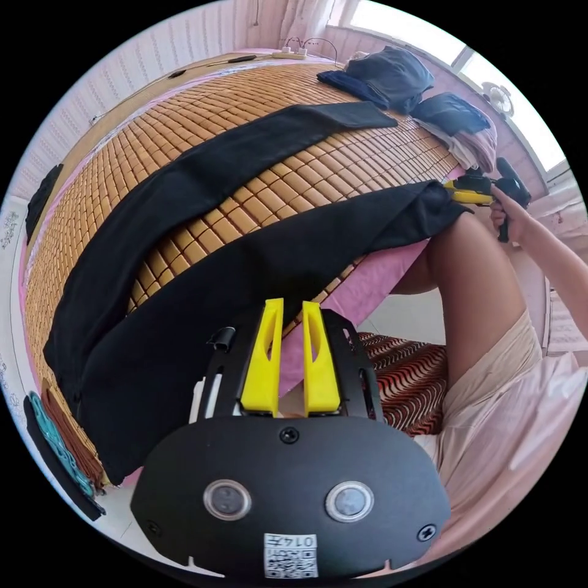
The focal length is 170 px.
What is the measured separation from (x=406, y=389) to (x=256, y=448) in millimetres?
326

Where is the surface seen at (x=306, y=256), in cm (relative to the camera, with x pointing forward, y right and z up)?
(17.8, 1.0, 4.5)

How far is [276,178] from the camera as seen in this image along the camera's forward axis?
20.7 centimetres

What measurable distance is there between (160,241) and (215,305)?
13.2cm

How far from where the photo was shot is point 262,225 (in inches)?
7.80

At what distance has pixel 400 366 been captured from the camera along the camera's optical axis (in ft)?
1.099

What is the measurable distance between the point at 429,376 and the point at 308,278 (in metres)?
0.312

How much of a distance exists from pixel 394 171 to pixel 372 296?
243 millimetres

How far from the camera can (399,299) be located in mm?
840

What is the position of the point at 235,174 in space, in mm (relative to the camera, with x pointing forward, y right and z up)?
(186, -82, 167)

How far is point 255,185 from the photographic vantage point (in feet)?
0.668

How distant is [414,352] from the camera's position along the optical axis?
1.219ft

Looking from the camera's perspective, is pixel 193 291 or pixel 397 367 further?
pixel 397 367

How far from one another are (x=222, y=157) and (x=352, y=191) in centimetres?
19.2

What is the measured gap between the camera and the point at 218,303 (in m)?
0.165

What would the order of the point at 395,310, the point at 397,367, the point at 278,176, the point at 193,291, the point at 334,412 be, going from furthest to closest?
the point at 395,310 → the point at 397,367 → the point at 278,176 → the point at 193,291 → the point at 334,412

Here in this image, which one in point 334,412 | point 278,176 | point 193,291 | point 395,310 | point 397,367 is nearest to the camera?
point 334,412

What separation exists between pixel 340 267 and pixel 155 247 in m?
0.242

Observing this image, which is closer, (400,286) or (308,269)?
(308,269)

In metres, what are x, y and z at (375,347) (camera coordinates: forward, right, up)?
(0.489, 0.243, -0.148)

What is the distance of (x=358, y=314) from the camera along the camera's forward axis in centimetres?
22.4

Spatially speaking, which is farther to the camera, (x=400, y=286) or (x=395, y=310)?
(x=395, y=310)

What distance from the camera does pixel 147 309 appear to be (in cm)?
15.3
